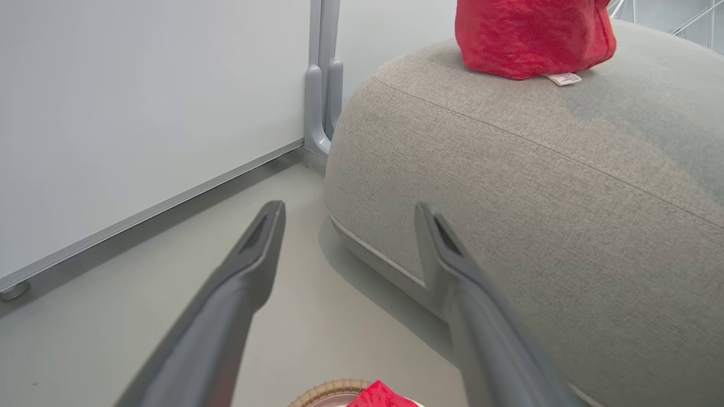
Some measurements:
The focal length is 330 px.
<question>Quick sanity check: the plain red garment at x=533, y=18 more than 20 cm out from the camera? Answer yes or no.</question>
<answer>yes</answer>
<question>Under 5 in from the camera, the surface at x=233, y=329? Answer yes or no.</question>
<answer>yes</answer>
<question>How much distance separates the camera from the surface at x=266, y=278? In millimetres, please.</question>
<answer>81 mm</answer>
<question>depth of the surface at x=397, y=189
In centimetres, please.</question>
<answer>37.4 cm</answer>
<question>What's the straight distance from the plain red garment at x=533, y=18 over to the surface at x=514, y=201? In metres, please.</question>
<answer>0.181 m</answer>
